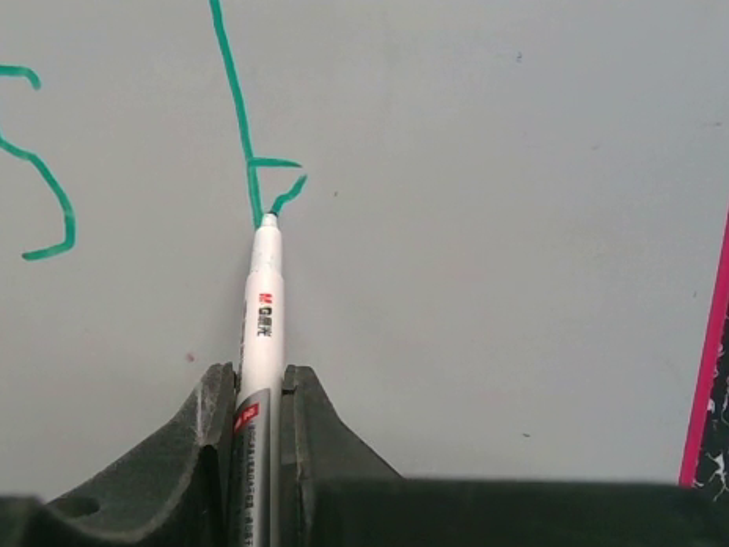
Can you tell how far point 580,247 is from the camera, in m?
0.221 m
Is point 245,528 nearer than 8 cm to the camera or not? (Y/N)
N
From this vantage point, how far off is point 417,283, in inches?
8.4 in
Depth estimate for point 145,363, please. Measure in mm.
204 mm
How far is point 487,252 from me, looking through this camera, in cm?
21.5 cm
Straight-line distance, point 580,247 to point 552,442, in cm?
7.2 cm
